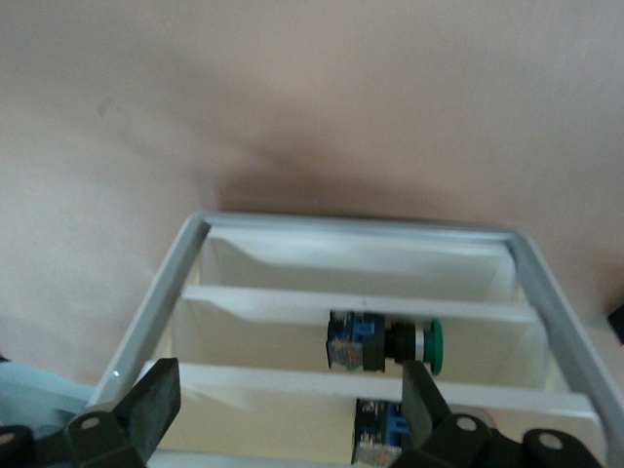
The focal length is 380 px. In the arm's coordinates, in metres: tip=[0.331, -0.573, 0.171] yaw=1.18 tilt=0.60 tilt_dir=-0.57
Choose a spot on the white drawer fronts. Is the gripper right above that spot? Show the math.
White drawer fronts: at (361, 303)
Spot straight below the gripper: (326, 176)
Offset right in the picture ≈ 0.032 m
Offset up in the picture ≈ -0.049 m
Picture right, in the arm's axes = (cos(yaw), sin(yaw)) = (cos(1.18), sin(1.18)) = (0.381, 0.925)
Picture up, in the arm's axes = (-sin(yaw), cos(yaw)) = (-0.925, 0.381)
Move = offset right × picture right + offset up × picture up = 0.032 × (0.381, 0.925) + (-0.049) × (-0.925, 0.381) = (0.058, 0.011) m
Target = tip + move = (0.331, -0.573) + (0.058, 0.011) = (0.389, -0.562) m
Distance to move = √(0.058² + 0.011²) = 0.059 m
Lined up (within 0.02 m)? 0.059 ≥ 0.02, so no
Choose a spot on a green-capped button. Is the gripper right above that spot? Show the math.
Green-capped button: at (390, 345)
Spot straight below the gripper: (326, 176)
Offset right in the picture ≈ 0.053 m
Offset up in the picture ≈ -0.067 m
Picture right, in the arm's axes = (cos(yaw), sin(yaw)) = (cos(1.18), sin(1.18)) = (0.381, 0.925)
Picture up, in the arm's axes = (-sin(yaw), cos(yaw)) = (-0.925, 0.381)
Move = offset right × picture right + offset up × picture up = 0.053 × (0.381, 0.925) + (-0.067) × (-0.925, 0.381) = (0.082, 0.023) m
Target = tip + move = (0.331, -0.573) + (0.082, 0.023) = (0.413, -0.550) m
Distance to move = √(0.082² + 0.023²) = 0.085 m
Lined up (within 0.02 m)? 0.085 ≥ 0.02, so no
